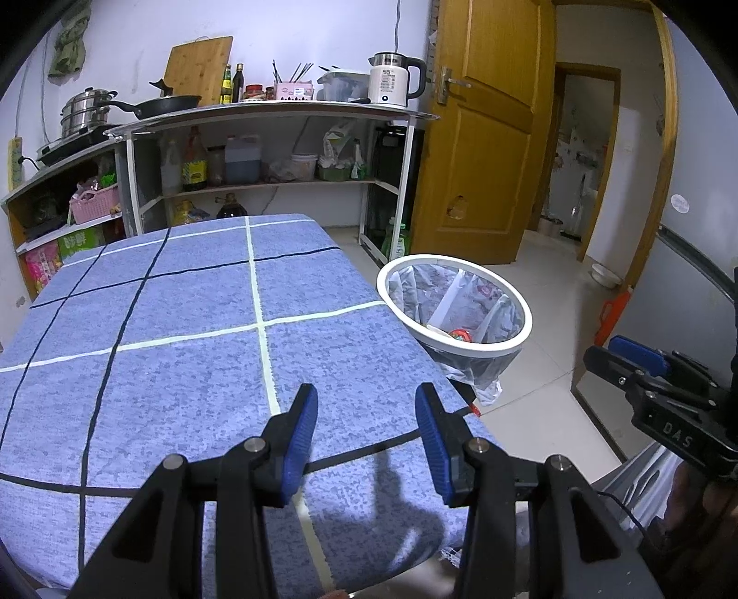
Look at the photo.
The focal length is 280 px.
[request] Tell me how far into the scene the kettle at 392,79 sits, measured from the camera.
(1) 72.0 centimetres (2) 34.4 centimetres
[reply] (1) 72.0 centimetres
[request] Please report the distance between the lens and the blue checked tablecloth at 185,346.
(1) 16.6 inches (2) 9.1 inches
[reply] (2) 9.1 inches
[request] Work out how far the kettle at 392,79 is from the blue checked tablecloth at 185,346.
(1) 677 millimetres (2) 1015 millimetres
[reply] (2) 1015 millimetres
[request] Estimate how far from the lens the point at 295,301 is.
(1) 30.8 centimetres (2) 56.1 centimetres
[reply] (1) 30.8 centimetres
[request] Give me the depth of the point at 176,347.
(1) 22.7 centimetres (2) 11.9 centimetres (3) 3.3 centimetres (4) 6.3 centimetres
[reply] (1) 22.7 centimetres
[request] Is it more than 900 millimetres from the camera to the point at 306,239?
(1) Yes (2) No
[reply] (2) No
